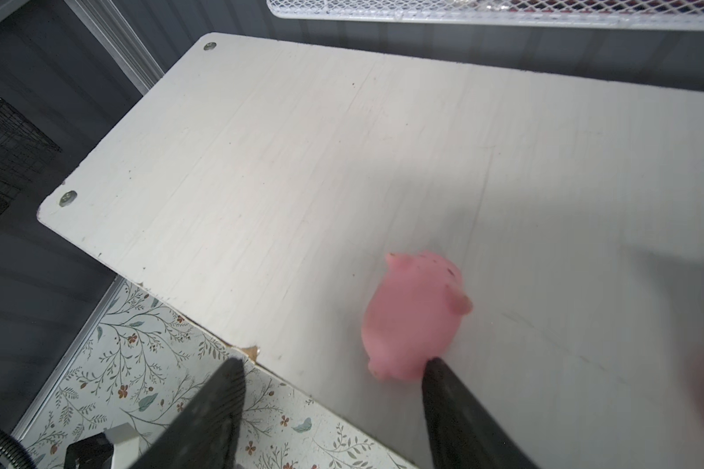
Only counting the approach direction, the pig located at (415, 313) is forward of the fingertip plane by 1.3 cm.
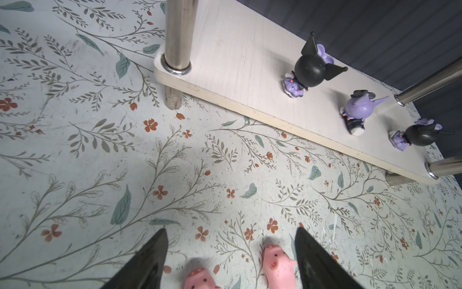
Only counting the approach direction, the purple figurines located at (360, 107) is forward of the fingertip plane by 16.0 cm.
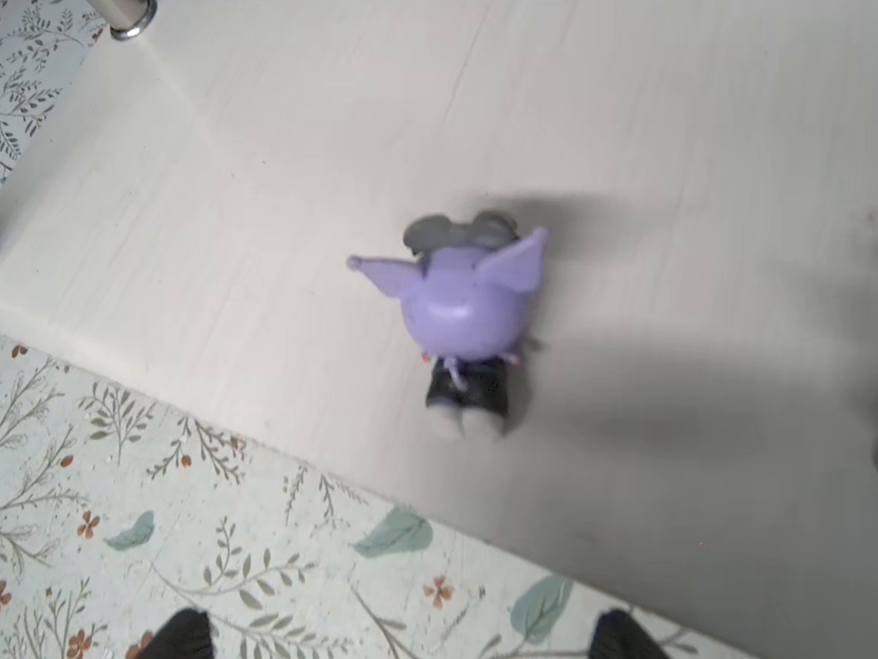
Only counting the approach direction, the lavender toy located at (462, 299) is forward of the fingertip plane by 7.0 cm.
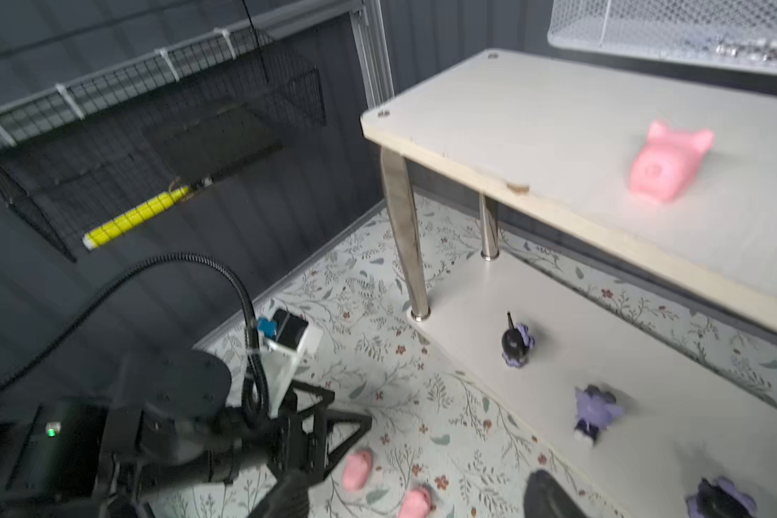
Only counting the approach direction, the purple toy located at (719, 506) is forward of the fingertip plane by 12.9 cm.
